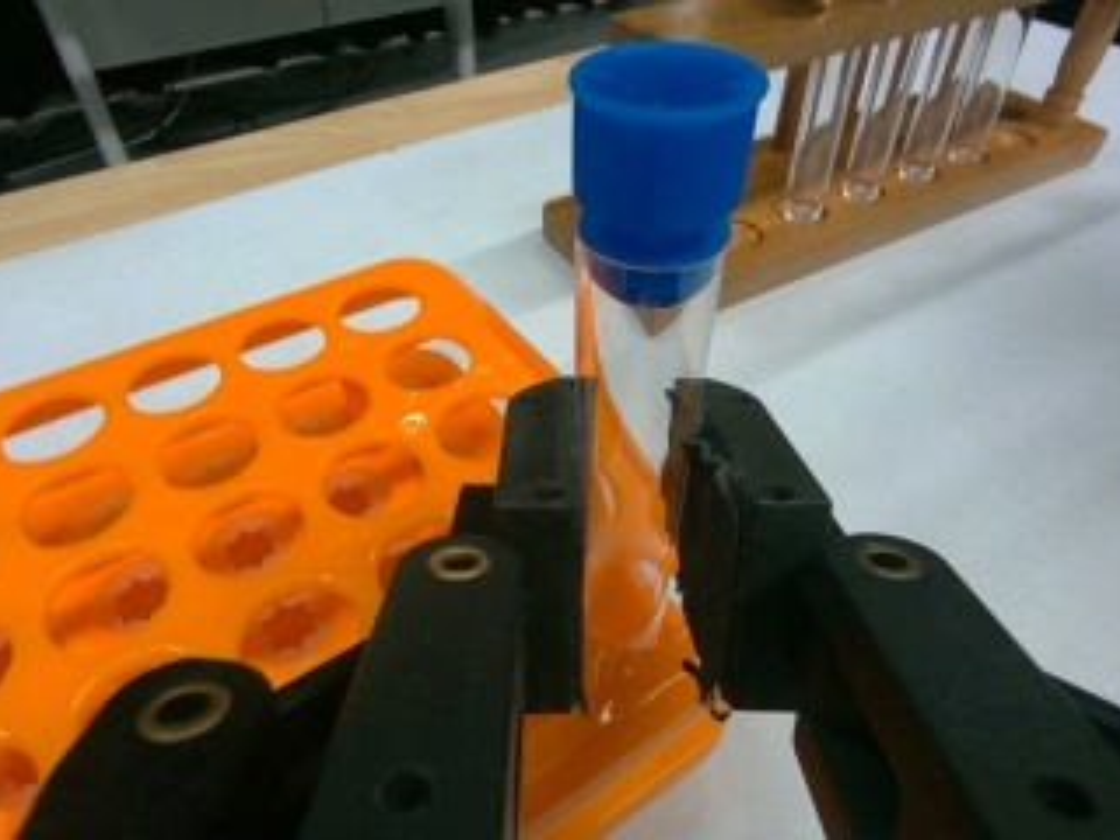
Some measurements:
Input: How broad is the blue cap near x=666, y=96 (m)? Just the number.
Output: 0.012
